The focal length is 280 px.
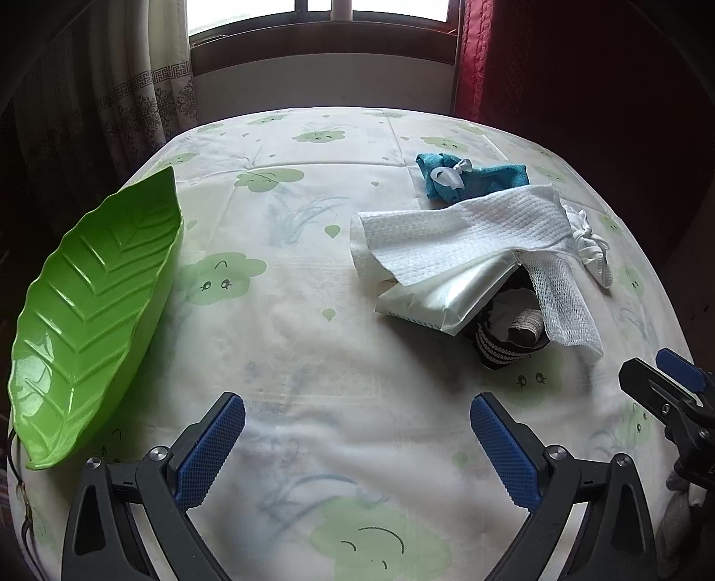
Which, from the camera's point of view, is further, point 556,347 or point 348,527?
point 556,347

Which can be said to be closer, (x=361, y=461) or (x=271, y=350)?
(x=361, y=461)

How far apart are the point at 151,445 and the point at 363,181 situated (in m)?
0.255

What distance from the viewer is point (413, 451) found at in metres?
0.116

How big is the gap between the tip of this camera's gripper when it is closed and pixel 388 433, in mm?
27

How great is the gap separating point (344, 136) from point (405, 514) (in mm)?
371

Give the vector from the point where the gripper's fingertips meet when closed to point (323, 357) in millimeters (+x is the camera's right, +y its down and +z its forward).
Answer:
(-18, -13, 9)

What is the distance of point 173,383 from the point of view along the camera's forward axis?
12.3 cm

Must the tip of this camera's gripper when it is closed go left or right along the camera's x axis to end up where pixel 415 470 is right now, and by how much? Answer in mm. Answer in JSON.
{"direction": "right", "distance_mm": 26}

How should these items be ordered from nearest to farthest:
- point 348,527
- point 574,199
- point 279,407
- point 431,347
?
1. point 348,527
2. point 279,407
3. point 431,347
4. point 574,199

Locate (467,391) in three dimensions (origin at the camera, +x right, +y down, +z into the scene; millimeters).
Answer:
(57, 40, 133)

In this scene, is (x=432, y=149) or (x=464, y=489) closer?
(x=464, y=489)

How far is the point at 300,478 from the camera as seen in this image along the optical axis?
0.106m

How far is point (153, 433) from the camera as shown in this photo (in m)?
0.105

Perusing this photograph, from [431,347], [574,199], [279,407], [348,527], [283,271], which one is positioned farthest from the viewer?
[574,199]

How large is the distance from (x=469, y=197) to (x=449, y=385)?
0.168m

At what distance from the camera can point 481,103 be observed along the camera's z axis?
0.456 m

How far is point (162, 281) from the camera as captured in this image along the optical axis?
11.6 centimetres

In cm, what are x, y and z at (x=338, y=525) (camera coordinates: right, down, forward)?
(-0.9, 9.2, 9.5)

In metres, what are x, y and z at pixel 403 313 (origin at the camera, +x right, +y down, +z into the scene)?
(0.022, 0.000, 0.137)

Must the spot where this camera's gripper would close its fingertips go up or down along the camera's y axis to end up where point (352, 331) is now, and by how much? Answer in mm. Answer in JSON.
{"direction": "up", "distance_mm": 26}

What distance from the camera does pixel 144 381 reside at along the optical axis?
0.395 feet

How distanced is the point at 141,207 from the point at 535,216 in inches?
12.62

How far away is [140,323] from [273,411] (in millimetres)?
76

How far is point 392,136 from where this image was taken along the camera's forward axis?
0.300m

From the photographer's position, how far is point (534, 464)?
61 millimetres

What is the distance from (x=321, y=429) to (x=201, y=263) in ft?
0.457
